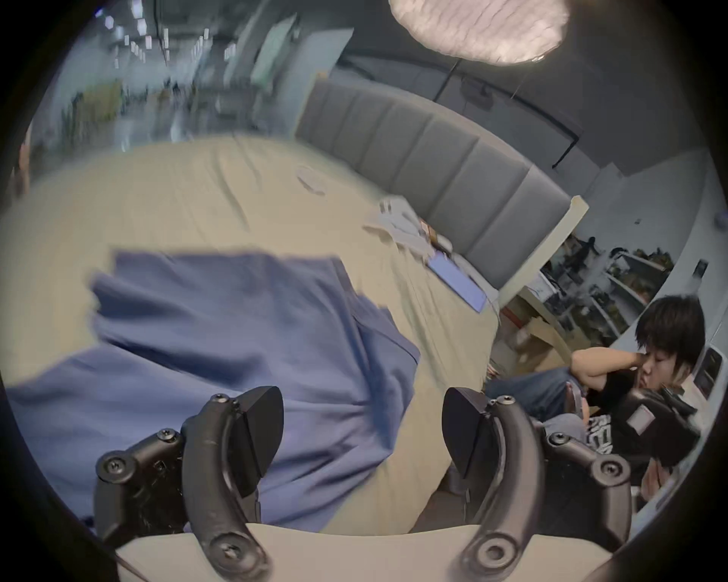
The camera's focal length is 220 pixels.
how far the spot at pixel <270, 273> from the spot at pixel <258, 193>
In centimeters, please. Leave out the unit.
27.3

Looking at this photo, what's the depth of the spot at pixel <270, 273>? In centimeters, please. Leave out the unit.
23.9

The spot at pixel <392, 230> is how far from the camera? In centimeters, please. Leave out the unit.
52.3

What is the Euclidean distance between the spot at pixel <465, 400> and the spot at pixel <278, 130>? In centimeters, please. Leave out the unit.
358.8

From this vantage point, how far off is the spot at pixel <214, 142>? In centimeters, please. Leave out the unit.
53.9

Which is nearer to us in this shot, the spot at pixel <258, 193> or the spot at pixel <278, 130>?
spot at pixel <258, 193>

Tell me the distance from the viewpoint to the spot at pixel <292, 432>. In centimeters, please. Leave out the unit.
14.1

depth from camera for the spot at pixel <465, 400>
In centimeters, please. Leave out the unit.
8.6

